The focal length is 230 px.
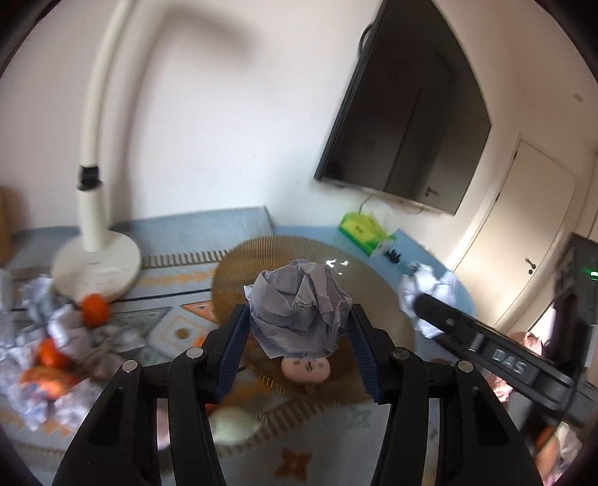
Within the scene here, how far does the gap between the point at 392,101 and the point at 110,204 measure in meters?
0.55

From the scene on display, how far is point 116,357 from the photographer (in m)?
0.16

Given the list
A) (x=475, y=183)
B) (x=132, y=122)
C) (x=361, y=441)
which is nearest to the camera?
(x=361, y=441)

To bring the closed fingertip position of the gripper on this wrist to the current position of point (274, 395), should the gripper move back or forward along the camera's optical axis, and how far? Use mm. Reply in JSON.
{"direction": "forward", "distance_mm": 84}

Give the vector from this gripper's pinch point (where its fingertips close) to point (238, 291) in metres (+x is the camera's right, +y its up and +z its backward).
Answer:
(-0.071, -0.017, -0.144)

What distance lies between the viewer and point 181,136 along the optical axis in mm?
304

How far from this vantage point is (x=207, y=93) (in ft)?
0.92

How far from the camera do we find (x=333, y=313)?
104 mm

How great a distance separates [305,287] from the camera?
0.10m

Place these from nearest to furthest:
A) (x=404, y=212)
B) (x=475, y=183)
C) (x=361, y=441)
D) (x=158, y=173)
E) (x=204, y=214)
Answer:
(x=361, y=441), (x=158, y=173), (x=204, y=214), (x=404, y=212), (x=475, y=183)

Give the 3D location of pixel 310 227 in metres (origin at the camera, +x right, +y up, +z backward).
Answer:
(0.036, 0.058, -0.598)

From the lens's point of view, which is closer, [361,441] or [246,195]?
[361,441]

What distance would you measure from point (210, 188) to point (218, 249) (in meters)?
0.12

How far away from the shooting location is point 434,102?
0.41 metres

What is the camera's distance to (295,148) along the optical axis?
17.06 inches

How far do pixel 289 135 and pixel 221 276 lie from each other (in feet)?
1.00

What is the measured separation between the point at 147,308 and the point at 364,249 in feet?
1.67

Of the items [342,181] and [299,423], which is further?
[342,181]

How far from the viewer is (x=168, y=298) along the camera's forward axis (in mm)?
269

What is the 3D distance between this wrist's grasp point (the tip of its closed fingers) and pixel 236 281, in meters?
0.16

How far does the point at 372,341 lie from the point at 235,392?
0.632ft

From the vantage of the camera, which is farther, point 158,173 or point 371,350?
point 158,173

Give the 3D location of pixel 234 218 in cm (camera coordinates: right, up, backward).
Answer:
(-12.3, 6.1, -44.0)

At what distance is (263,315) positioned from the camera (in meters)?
0.10

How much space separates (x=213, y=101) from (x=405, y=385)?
0.40 meters

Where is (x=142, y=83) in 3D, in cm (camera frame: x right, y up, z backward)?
(-22.5, 24.2, -21.0)

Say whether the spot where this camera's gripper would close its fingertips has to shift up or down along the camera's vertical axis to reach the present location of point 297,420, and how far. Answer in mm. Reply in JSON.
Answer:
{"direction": "down", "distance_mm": 148}
